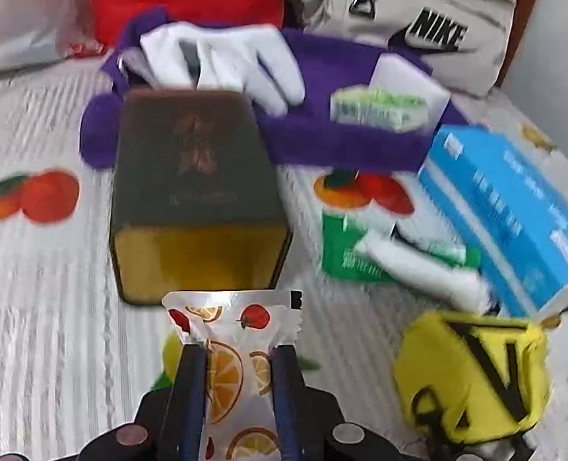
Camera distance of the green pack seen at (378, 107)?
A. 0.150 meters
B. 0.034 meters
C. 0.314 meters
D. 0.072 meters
C. 0.314 meters
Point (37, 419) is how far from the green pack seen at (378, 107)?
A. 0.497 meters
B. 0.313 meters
B. 0.313 meters
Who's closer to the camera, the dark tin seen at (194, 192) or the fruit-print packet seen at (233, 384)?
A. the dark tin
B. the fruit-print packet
B. the fruit-print packet
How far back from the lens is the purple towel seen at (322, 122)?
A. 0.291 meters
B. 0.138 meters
A. 0.291 meters
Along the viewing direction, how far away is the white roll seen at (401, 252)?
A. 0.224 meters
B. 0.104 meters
A. 0.224 meters
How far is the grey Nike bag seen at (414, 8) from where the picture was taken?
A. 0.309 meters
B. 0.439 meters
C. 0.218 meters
B. 0.439 meters
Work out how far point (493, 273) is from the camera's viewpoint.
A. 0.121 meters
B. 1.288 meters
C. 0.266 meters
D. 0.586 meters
C. 0.266 meters
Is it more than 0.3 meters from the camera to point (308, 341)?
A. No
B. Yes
A. No
